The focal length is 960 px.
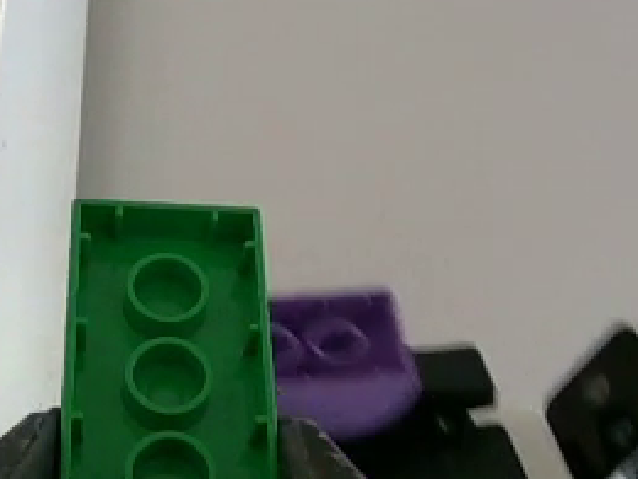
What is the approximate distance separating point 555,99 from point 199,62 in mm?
306

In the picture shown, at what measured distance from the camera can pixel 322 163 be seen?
2.780ft

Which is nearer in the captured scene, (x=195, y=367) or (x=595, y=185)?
(x=195, y=367)

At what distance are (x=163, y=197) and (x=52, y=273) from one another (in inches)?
5.76

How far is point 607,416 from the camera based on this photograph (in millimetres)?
287

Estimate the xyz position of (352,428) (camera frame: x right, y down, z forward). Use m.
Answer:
(0.009, 0.053, 0.269)

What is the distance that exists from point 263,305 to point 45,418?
3.9 centimetres

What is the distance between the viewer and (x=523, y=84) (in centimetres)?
84.5

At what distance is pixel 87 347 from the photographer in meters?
0.145

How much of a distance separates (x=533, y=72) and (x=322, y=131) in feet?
0.601

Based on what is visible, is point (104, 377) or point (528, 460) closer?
point (104, 377)

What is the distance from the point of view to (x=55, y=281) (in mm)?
747

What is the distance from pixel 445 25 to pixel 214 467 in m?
0.761

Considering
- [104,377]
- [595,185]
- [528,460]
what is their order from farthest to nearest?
[595,185] > [528,460] > [104,377]

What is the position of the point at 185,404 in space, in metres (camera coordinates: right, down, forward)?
(-0.020, 0.025, 0.142)

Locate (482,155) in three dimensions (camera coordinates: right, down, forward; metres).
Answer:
(0.136, -0.069, 0.841)

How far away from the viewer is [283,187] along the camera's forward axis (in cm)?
84.7

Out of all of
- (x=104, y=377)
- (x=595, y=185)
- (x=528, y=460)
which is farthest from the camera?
(x=595, y=185)

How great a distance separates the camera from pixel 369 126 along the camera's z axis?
2.783 ft

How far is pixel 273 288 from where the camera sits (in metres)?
0.839

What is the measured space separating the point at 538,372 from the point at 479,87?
24.6cm

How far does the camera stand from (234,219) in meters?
0.163

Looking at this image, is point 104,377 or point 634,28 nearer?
point 104,377
